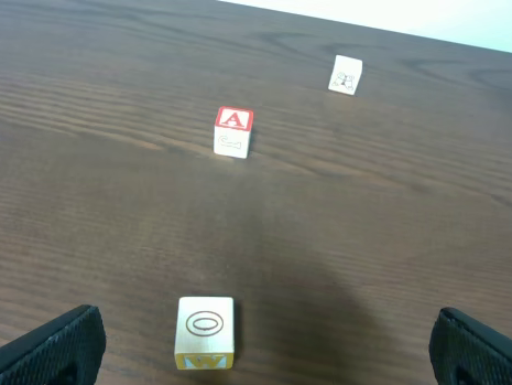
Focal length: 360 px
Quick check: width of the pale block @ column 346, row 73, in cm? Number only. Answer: 3.0
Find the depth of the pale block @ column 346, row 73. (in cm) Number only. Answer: 39.3
